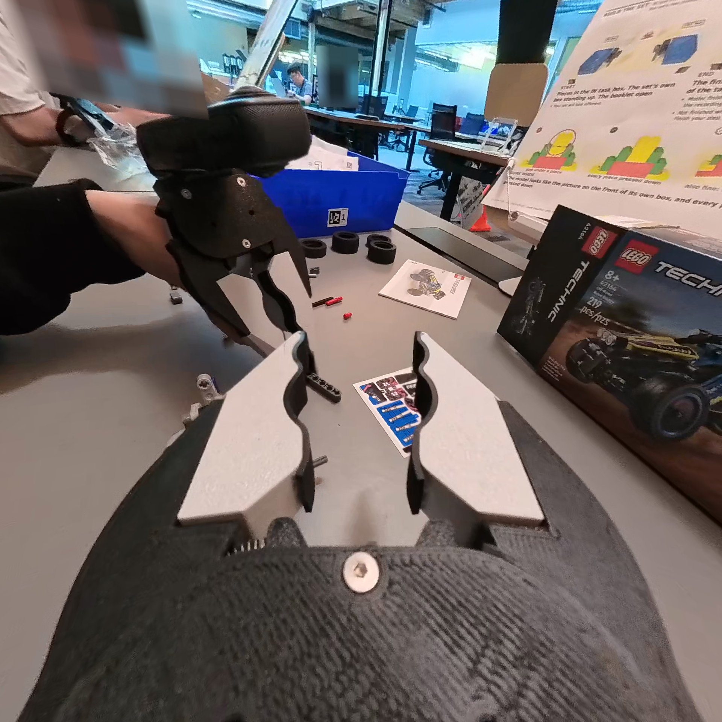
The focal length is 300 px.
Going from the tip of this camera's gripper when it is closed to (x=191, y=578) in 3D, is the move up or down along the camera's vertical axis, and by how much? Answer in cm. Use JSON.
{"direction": "down", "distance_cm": 4.9}

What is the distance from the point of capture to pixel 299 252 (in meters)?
0.24

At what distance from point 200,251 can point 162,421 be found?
0.394 ft

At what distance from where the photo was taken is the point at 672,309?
0.680ft

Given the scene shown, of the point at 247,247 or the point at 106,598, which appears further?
the point at 247,247

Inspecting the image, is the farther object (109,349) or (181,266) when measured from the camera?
(109,349)

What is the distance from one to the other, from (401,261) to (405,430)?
1.115ft

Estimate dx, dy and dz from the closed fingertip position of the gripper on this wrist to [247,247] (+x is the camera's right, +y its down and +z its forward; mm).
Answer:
(-78, -64, 57)

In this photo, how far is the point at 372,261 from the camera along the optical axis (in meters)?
0.48

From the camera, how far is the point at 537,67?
56.46 inches

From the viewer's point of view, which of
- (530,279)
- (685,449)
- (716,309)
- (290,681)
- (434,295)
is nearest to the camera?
(290,681)

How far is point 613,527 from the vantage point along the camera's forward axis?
6.0cm

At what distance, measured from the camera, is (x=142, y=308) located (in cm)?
30.7

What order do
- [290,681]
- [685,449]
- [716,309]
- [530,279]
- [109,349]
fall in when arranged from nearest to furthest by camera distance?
[290,681] → [716,309] → [685,449] → [109,349] → [530,279]

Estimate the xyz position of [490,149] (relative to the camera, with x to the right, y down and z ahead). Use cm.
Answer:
(77.2, -125.5, 180.0)

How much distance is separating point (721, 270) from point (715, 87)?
9.27 inches

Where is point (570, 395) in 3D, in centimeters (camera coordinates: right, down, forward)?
(19.4, 3.2, 28.1)

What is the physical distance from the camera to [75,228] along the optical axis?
205mm

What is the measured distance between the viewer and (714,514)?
205 millimetres

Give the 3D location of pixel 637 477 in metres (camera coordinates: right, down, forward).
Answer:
(0.208, 0.088, 0.228)

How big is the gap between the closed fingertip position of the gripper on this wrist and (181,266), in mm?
126

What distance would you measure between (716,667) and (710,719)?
0.083ft

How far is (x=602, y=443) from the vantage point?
250 mm

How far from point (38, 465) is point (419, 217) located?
2.468 feet

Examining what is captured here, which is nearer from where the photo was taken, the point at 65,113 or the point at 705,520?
the point at 705,520

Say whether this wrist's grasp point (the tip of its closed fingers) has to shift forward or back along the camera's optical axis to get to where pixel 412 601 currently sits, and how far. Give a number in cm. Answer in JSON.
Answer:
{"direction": "back", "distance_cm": 10.6}

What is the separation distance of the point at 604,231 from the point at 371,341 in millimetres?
213
